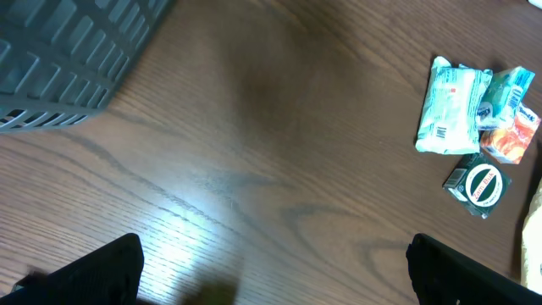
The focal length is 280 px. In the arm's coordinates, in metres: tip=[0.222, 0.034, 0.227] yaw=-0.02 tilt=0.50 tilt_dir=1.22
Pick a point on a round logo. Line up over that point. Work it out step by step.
Round logo: at (484, 179)
Going straight down, the gripper lands at: (237, 183)
Error right in the picture ≈ 0.320 m
Error up in the picture ≈ 0.007 m
Picture right, in the arm's axes = (cos(yaw), sin(yaw)) = (cos(-0.02), sin(-0.02)) = (1.000, -0.020)
Picture up, in the arm's axes = (-sin(yaw), cos(yaw)) = (0.020, 1.000)
Move = error right * picture right + error up * picture up = 0.320 * (1.000, -0.020) + 0.007 * (0.020, 1.000) = (0.320, 0.001) m
Goal = tip + move = (0.222, 0.034) + (0.320, 0.001) = (0.542, 0.035) m
Distance to move = sqrt(0.320^2 + 0.001^2) = 0.320 m
Lined up to begin with (within 0.02 m)? 0.320 >= 0.02, so no
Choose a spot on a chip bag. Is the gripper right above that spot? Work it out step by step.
Chip bag: at (449, 136)
Going straight down, the gripper lands at: (237, 183)
Error right in the picture ≈ 0.262 m
Error up in the picture ≈ 0.061 m
Picture right, in the arm's axes = (cos(yaw), sin(yaw)) = (cos(-0.02), sin(-0.02)) = (1.000, -0.020)
Picture up, in the arm's axes = (-sin(yaw), cos(yaw)) = (0.020, 1.000)
Move = error right * picture right + error up * picture up = 0.262 * (1.000, -0.020) + 0.061 * (0.020, 1.000) = (0.263, 0.056) m
Goal = tip + move = (0.222, 0.034) + (0.263, 0.056) = (0.485, 0.090) m
Distance to move = sqrt(0.263^2 + 0.056^2) = 0.269 m
Lined up (within 0.02 m)? 0.269 >= 0.02, so no
